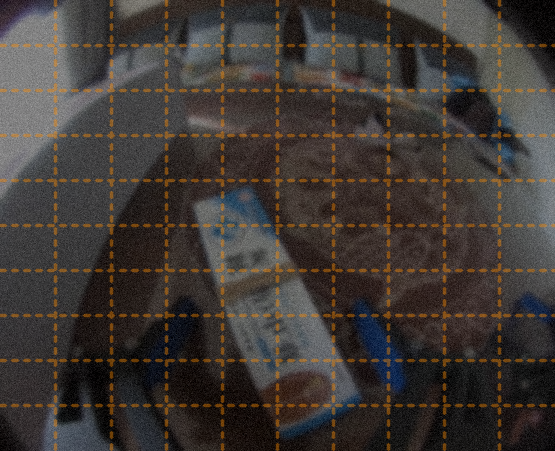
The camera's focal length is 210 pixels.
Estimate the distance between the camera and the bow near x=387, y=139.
approx. 0.202 m
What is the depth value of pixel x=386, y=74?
approx. 0.759 m
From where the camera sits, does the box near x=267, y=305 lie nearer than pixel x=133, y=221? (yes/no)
yes
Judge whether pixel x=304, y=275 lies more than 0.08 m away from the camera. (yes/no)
yes
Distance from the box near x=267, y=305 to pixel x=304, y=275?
approx. 0.042 m
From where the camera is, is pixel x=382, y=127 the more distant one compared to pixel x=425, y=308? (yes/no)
yes
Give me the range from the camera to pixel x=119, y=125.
approx. 0.124 m
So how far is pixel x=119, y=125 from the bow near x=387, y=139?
approx. 0.274 m
